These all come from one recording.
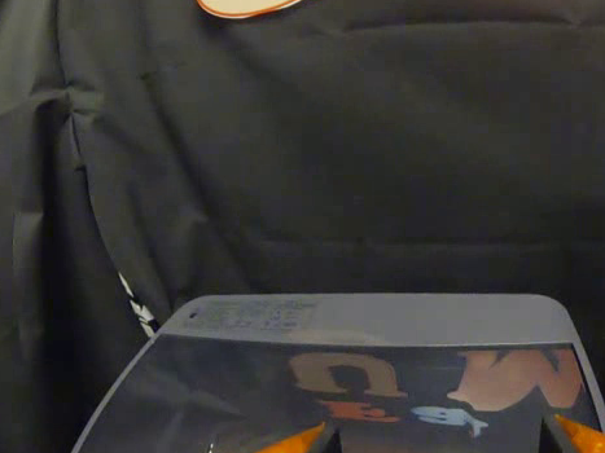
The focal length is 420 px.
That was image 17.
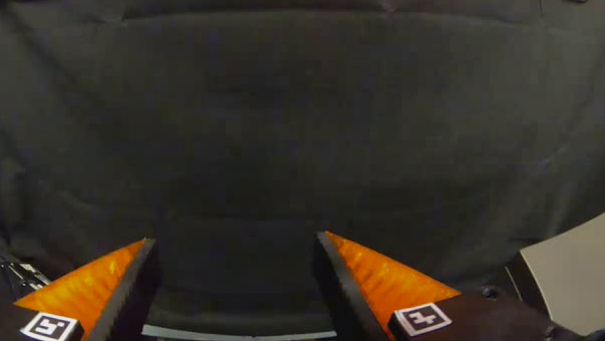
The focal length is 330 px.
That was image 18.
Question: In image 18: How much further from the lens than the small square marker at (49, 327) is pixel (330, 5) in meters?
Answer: 0.282

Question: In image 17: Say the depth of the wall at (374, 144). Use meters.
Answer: 0.643

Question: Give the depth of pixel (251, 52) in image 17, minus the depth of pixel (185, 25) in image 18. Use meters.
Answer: 0.324

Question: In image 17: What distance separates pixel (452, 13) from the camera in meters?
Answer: 0.515

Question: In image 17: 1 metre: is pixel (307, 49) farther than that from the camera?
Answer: No

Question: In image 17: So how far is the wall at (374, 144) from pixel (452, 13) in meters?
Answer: 0.260

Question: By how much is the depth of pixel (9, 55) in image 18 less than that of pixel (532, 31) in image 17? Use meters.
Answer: 0.154

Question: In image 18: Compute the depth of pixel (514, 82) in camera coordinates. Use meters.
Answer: 0.456

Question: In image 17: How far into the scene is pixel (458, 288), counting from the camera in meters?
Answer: 0.684

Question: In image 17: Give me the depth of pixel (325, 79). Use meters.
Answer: 0.632

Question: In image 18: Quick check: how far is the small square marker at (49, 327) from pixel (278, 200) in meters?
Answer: 0.486

